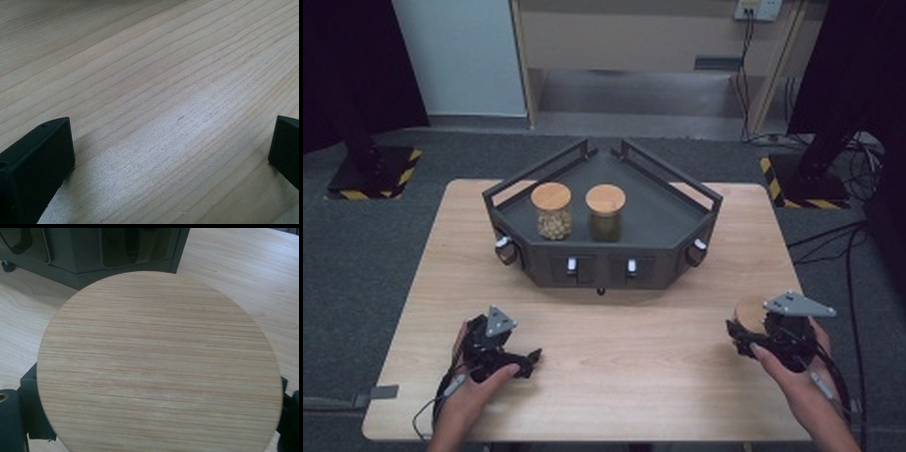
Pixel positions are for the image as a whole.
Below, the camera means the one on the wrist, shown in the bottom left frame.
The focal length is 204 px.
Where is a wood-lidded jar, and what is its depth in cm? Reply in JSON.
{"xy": [159, 363], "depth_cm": 6.5}
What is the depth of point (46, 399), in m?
0.062
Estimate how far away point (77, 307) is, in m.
0.074
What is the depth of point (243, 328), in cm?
7.0
